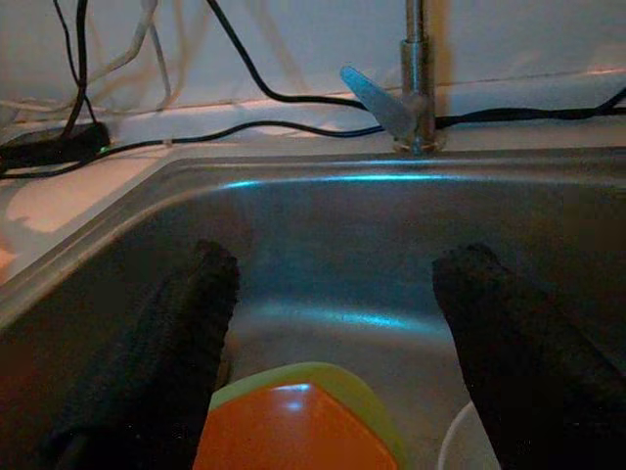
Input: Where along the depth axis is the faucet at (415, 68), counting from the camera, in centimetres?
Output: About 31 cm
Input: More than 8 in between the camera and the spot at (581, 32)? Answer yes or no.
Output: Yes
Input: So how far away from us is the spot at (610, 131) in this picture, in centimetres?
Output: About 30 cm
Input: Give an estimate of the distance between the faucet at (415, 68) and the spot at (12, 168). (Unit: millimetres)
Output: About 521 mm
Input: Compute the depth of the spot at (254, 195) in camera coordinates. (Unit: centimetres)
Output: About 37 cm
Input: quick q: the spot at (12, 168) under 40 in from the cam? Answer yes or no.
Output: Yes
